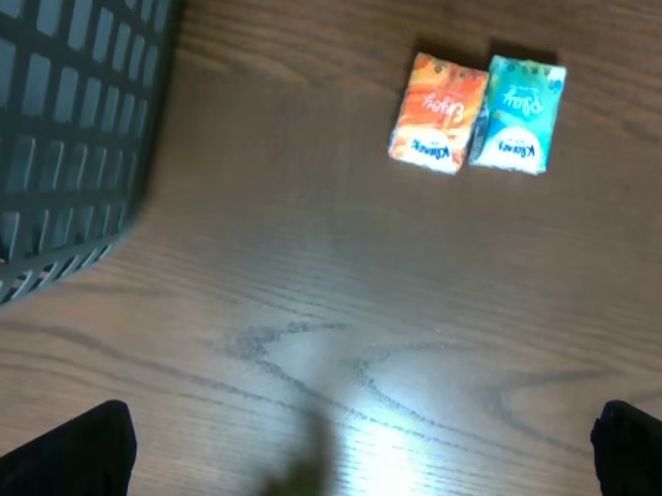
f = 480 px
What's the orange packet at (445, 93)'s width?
0.051 meters.

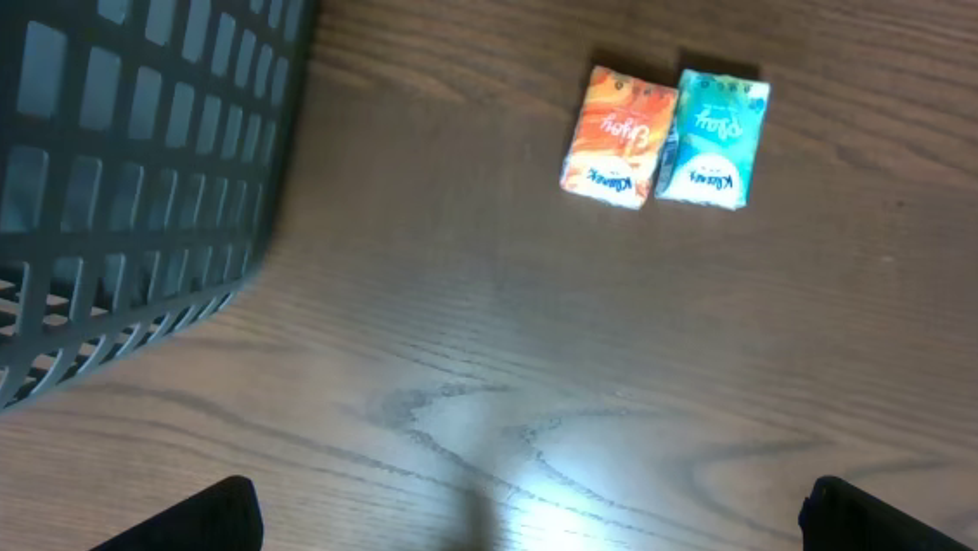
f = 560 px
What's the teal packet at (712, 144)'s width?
0.050 meters.

